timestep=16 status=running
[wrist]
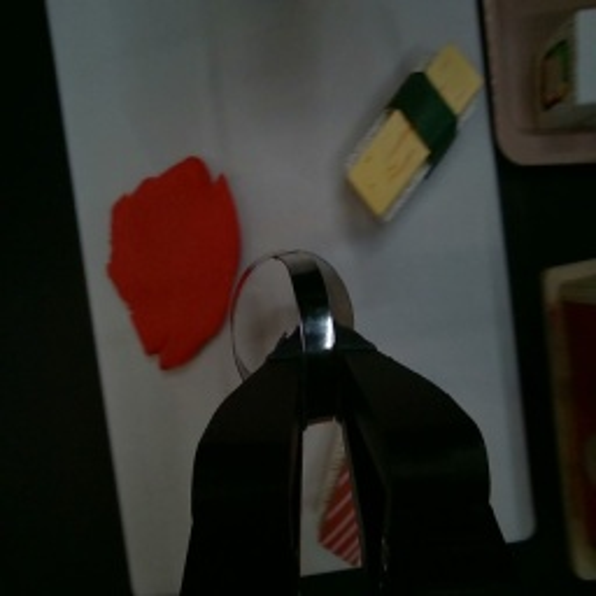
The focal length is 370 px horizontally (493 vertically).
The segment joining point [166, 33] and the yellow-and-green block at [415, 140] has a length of 177 mm.
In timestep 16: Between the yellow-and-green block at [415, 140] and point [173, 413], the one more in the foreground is the yellow-and-green block at [415, 140].
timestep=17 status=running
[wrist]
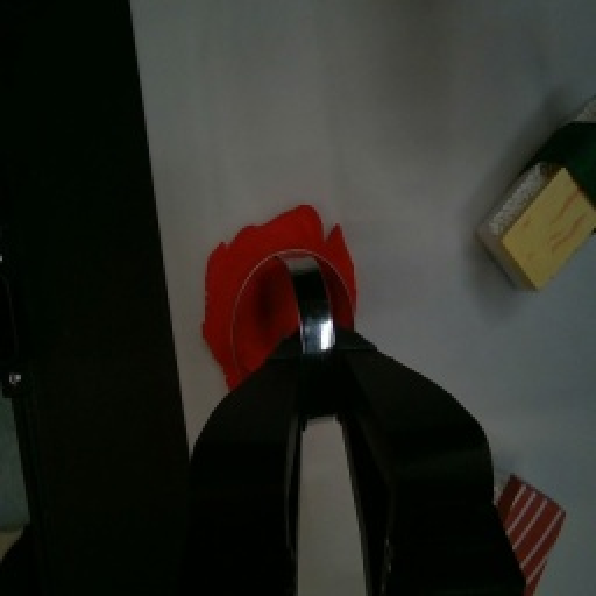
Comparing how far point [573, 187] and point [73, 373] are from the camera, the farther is point [73, 373].
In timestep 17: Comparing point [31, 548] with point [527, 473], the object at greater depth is point [31, 548].
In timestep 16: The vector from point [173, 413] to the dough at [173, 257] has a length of 79 mm.
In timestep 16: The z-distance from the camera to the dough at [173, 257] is 238 mm.
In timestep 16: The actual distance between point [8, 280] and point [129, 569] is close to 175 mm.
